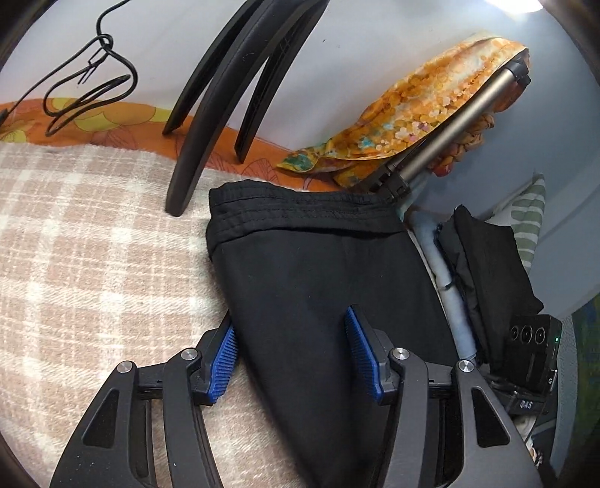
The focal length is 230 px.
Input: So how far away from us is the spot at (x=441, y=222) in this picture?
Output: 31.8 centimetres
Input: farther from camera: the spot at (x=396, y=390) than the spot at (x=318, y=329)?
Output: no
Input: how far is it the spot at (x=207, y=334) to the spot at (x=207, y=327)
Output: 1.8 centimetres
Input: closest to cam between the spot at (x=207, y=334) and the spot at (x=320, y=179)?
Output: the spot at (x=207, y=334)
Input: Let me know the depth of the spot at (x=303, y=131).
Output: 22.3 centimetres
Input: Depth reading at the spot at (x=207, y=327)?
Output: 10.5 centimetres
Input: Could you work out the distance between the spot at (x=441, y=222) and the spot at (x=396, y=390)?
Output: 33.8 centimetres
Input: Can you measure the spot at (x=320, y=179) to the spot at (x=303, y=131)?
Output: 5.7 centimetres
